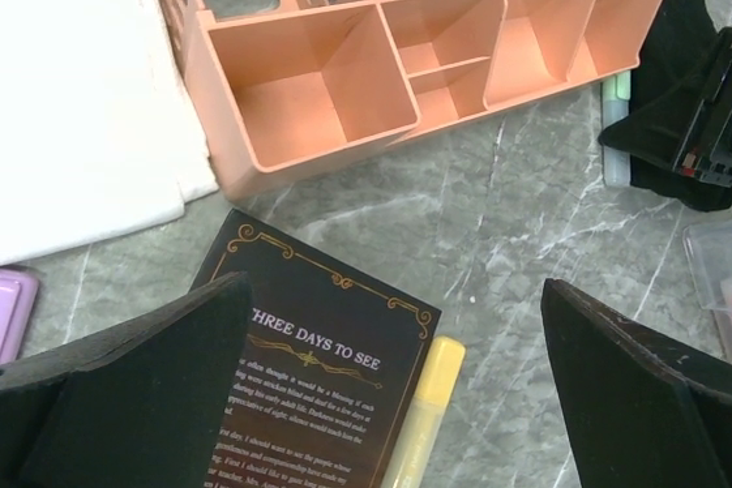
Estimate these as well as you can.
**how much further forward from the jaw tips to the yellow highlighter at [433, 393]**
4.1 centimetres

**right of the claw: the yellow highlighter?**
yes

